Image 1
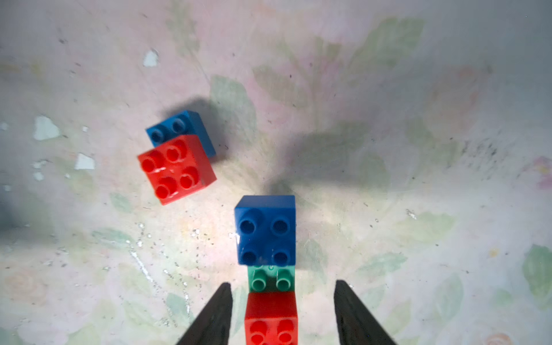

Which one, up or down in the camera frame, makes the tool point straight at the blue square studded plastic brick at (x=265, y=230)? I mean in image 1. up
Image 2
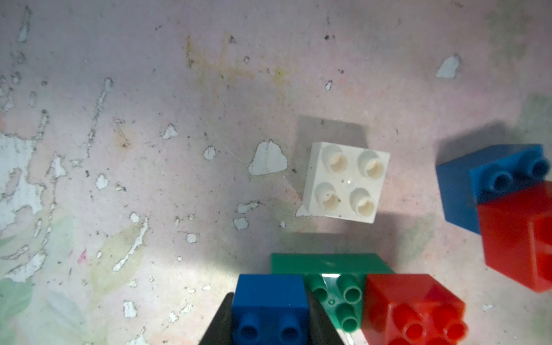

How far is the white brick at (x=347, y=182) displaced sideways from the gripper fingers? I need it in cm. 3.3 to the right
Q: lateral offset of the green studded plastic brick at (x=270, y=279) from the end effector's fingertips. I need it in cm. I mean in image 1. 0.6 to the left
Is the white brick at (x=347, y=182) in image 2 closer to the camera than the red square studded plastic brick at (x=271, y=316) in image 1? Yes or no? Yes.
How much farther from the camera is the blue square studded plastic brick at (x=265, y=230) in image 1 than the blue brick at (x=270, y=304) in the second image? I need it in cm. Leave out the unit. 2.6
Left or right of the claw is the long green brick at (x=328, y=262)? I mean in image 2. right
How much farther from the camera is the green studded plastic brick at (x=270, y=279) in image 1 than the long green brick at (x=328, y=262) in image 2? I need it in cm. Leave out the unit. 3.0
